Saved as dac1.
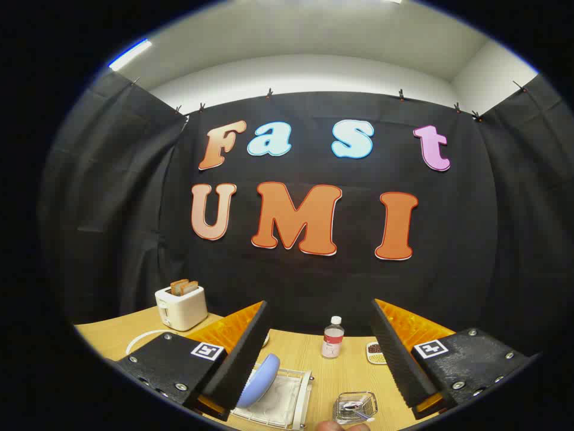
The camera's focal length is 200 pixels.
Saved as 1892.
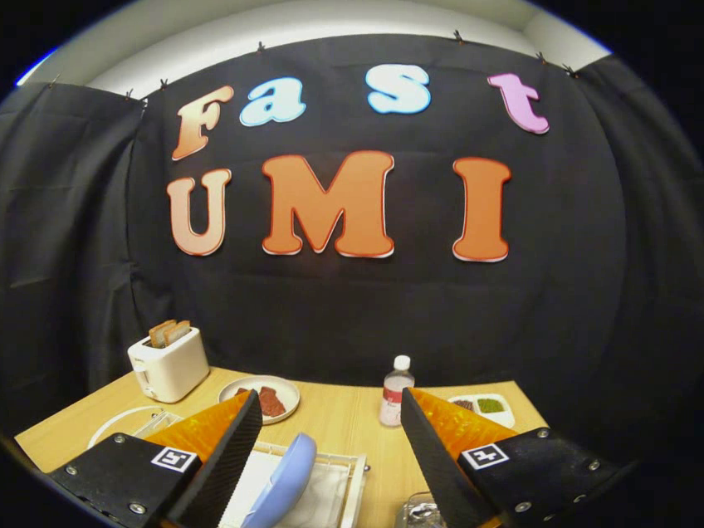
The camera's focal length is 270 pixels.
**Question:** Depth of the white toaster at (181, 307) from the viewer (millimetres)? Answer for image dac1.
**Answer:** 498

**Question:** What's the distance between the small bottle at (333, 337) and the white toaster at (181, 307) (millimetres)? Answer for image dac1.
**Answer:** 477

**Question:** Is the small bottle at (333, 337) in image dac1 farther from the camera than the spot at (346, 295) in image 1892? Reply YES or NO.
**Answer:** NO.

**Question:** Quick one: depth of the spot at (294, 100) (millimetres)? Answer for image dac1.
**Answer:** 928

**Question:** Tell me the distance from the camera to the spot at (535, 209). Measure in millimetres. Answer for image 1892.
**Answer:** 584

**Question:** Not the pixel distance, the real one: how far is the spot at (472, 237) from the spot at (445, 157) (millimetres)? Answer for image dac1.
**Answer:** 434

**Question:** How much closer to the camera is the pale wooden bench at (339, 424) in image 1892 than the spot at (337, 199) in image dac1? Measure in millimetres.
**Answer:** 267

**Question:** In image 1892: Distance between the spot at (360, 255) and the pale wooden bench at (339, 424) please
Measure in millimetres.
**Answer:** 457

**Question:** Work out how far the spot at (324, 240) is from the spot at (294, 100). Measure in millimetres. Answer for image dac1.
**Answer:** 880

